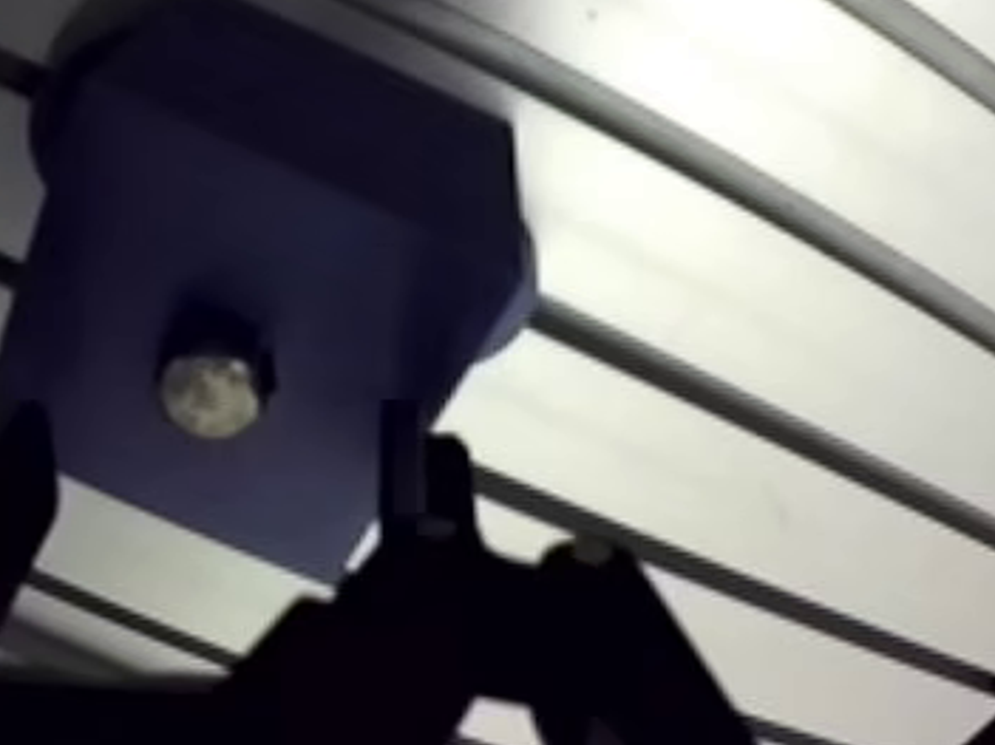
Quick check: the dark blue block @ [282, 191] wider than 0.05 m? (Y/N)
Y
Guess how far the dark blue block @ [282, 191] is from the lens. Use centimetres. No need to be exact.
16
